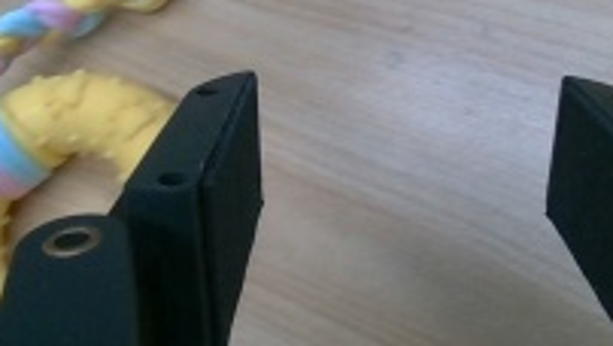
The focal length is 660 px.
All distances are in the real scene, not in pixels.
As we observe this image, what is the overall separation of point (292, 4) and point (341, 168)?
0.157 feet

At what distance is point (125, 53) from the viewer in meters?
0.177

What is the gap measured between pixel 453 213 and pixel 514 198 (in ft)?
0.044

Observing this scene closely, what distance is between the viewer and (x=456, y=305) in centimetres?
13.8

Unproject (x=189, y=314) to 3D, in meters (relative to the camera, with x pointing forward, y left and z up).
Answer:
(0.076, 0.013, -0.015)

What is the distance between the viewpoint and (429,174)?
148mm

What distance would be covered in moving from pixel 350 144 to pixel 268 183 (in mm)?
21

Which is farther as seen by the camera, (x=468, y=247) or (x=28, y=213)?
(x=28, y=213)

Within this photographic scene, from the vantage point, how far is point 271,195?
15.5cm

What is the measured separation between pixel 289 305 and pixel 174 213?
0.256 ft

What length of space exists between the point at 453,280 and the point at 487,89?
0.147ft

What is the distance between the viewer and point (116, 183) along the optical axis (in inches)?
6.42

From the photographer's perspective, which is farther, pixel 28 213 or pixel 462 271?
pixel 28 213

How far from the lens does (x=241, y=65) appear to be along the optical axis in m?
0.168

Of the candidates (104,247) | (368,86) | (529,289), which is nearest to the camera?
(104,247)

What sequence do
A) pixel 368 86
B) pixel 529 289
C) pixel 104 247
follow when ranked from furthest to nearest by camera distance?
pixel 368 86 > pixel 529 289 > pixel 104 247

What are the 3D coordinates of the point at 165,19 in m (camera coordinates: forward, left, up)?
(0.178, 0.038, 0.042)

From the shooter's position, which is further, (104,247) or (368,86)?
(368,86)

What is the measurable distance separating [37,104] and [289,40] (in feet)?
0.200

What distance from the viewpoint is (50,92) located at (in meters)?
0.153

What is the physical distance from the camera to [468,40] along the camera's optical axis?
0.512 feet

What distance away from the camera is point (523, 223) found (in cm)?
14.0

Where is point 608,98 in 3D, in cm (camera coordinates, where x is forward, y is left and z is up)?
(8.8, -4.2, 1.0)
